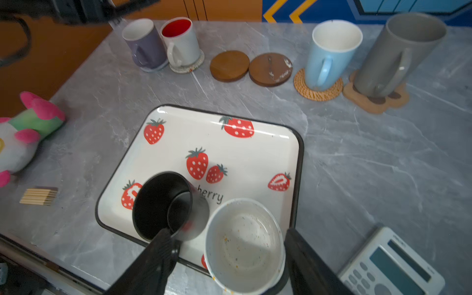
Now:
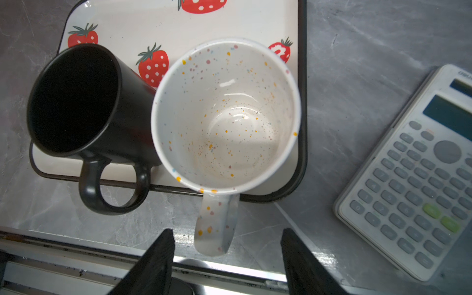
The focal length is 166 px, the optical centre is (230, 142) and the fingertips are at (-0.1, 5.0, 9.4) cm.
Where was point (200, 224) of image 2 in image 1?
out of view
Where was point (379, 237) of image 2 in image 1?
out of view
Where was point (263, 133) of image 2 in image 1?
[263, 240]
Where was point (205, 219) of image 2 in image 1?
out of view
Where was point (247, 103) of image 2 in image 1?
[256, 215]
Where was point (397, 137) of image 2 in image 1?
[351, 271]
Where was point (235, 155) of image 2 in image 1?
[242, 251]
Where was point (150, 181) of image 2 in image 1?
[178, 254]
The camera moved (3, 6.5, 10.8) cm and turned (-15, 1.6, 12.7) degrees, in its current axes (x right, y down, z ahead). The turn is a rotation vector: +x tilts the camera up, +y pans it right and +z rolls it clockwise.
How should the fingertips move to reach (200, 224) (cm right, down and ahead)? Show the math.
In image 1: out of view, so can't triangulate
Estimated depth: about 9.5 cm
Right of the camera: about -1.7 cm
Down from the camera: about 4.4 cm
Offset = (right, down, depth) - fingertips = (-1.7, 4.4, 9.5) - (-0.1, 5.0, 9.4) = (-1.6, -0.6, 0.1) cm
Is that point where the fingertips would close? yes
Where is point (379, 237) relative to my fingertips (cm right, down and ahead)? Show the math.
In image 1: out of view, so can't triangulate
Estimated depth: about 13.9 cm
Right of the camera: about 12.5 cm
Down from the camera: about 7.5 cm
Offset = (right, down, depth) - fingertips = (12.5, 7.5, 13.9) - (-0.1, 5.0, 9.4) = (12.6, 2.5, 4.5) cm
Is that point where the fingertips would close? no
